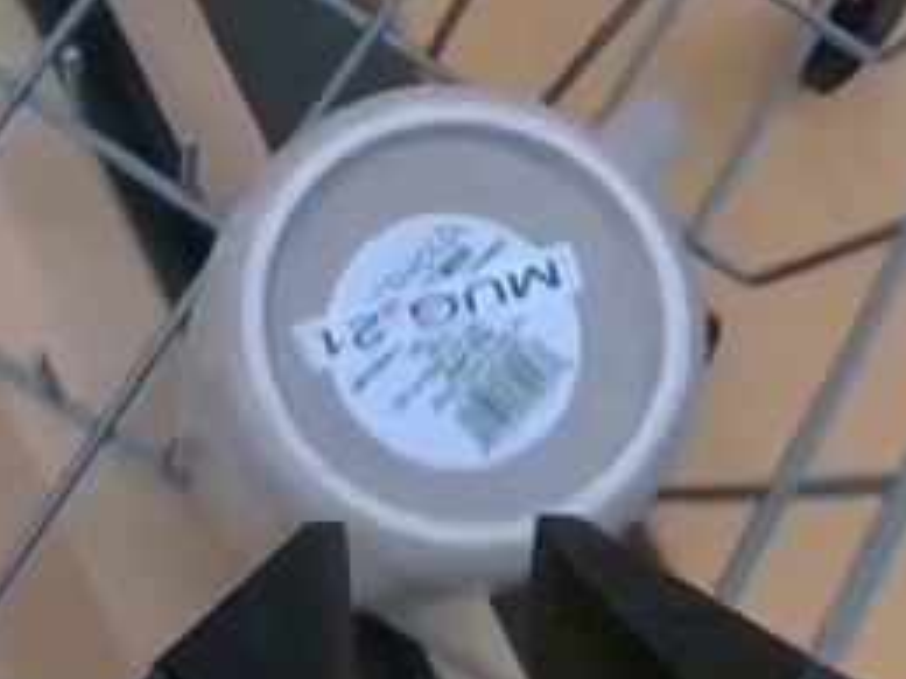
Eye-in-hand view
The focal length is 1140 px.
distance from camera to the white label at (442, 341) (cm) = 19.2
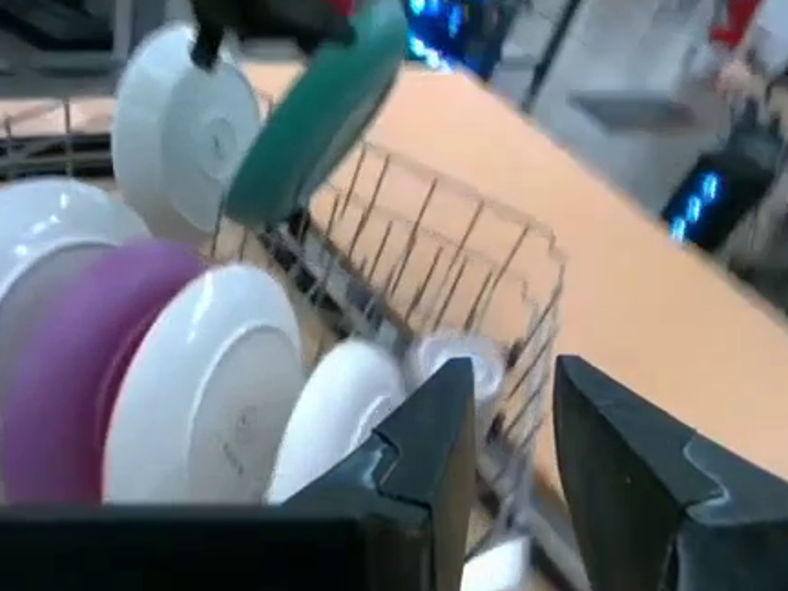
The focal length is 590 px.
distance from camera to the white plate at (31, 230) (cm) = 36.1
